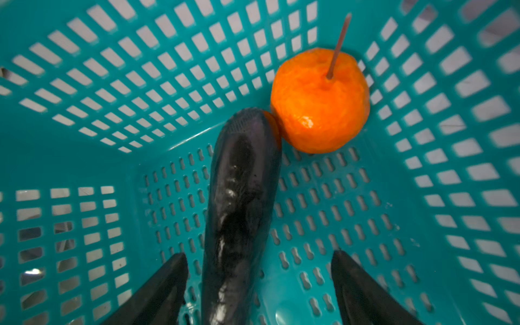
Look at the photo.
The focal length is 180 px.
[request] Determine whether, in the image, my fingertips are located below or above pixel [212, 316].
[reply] above
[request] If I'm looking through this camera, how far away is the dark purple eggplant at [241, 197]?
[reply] about 95mm
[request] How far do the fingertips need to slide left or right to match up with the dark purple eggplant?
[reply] left by 7mm
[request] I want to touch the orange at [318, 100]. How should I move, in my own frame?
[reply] right by 35mm, up by 69mm and forward by 38mm
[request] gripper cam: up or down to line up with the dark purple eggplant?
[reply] up
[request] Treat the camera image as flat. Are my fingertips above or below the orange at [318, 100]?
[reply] below
